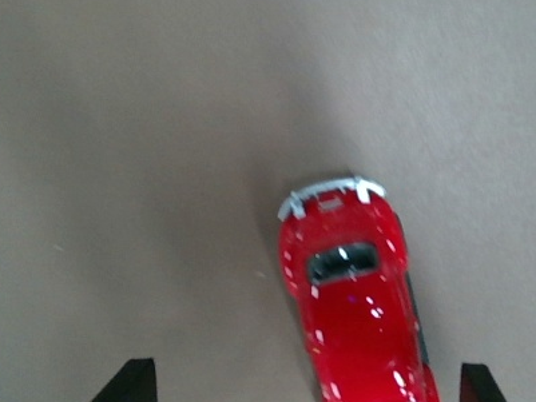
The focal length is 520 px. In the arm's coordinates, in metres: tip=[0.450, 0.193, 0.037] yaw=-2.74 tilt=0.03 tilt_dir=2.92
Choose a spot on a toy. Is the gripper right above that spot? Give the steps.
Toy: pixel (358, 325)
Where the gripper would land: (314, 352)
Gap right in the picture: about 0.015 m
Gap up in the picture: about 0.011 m
Picture right, in the arm's axes = (cos(yaw), sin(yaw)) = (cos(-2.74), sin(-2.74)) = (-0.920, -0.391)
Picture up, in the arm's axes = (-sin(yaw), cos(yaw)) = (0.391, -0.920)
Move = gap right * picture right + gap up * picture up = 0.015 * (-0.920, -0.391) + 0.011 * (0.391, -0.920) = (-0.009, -0.016) m
Goal = tip + move = (0.450, 0.193) + (-0.009, -0.016) = (0.441, 0.177) m
Length of the move = sqrt((-0.009)^2 + (-0.016)^2) = 0.018 m
Lined up (within 0.02 m)? 0.018 < 0.02, so yes
